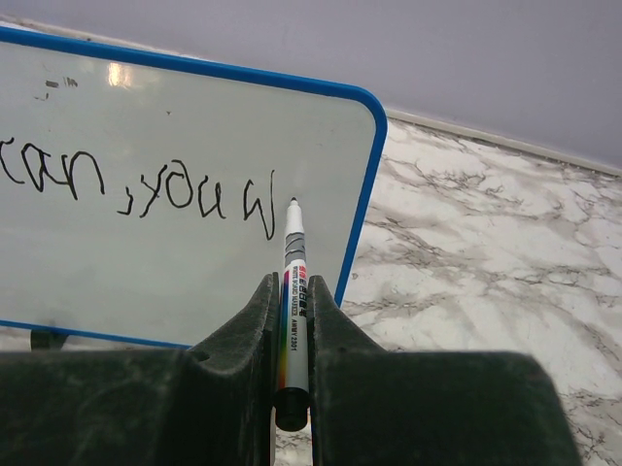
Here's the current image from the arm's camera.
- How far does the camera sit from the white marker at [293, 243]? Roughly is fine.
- 7 in
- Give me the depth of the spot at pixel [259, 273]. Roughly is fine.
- 10 in
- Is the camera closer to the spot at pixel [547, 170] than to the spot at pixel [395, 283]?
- no
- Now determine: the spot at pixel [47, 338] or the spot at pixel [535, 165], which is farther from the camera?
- the spot at pixel [535, 165]
